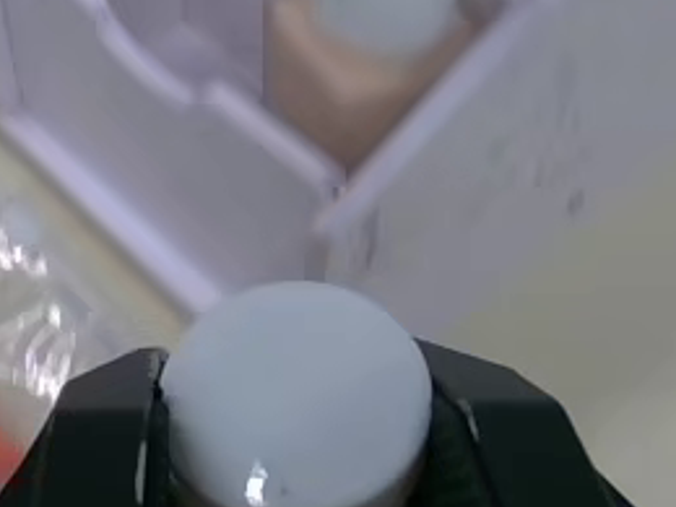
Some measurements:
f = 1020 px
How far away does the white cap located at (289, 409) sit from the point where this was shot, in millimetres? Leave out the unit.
82
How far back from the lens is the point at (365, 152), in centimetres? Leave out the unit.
18.2
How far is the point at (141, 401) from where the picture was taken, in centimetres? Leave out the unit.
7.8
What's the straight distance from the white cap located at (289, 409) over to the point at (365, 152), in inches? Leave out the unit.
4.1
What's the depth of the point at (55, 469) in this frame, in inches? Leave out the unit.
2.7
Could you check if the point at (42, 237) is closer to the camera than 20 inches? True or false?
true
